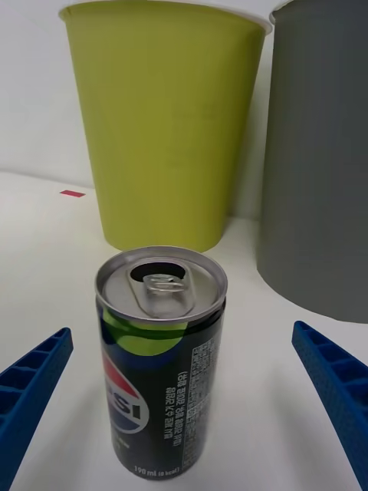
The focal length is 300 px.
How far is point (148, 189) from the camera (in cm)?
30.1
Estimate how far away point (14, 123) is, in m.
0.578
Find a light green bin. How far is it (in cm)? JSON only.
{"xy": [164, 111], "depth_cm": 25.9}
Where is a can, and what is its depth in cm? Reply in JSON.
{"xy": [160, 327], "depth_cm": 10.0}
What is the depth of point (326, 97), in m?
0.194
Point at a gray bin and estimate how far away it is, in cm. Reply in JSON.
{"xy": [313, 235], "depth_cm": 24.0}
